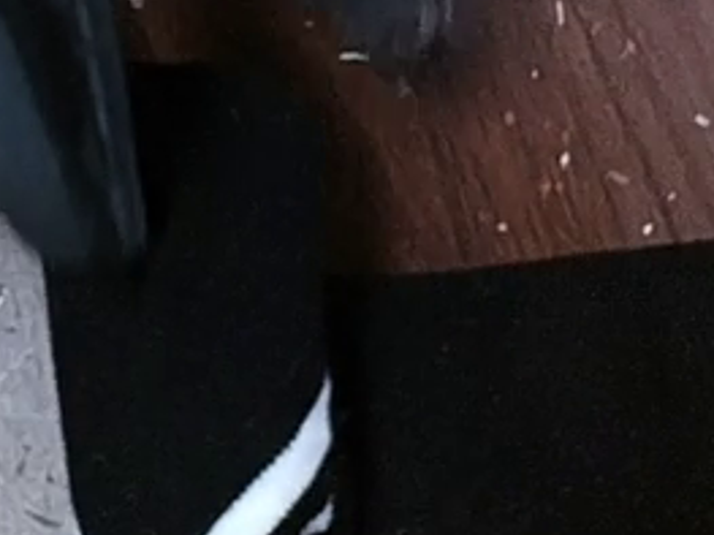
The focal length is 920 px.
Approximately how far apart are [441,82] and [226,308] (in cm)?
4.7

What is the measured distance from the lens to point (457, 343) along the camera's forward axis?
0.115 meters

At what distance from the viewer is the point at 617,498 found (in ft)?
0.356

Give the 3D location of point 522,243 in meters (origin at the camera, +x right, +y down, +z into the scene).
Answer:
(0.022, -0.003, 0.122)

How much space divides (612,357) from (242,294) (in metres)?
0.047

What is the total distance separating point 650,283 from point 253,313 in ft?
0.172

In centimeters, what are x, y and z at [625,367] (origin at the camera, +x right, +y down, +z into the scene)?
(3.5, 1.3, 11.5)

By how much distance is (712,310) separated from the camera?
0.388 ft

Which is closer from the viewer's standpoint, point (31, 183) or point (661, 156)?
point (31, 183)

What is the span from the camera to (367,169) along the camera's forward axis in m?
0.124

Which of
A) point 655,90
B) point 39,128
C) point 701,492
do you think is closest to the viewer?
point 39,128

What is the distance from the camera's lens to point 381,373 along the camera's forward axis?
113mm

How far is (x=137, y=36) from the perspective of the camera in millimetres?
129

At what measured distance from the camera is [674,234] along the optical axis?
0.124 m

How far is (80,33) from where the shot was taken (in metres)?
0.067

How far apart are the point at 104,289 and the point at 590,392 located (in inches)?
2.41

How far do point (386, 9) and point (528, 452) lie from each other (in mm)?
56

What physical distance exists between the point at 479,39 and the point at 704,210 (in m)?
0.041

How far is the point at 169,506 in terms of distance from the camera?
99 mm

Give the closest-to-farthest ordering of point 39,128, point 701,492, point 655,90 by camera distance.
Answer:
point 39,128, point 701,492, point 655,90

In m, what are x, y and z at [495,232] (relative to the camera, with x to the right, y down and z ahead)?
(0.018, -0.005, 0.122)
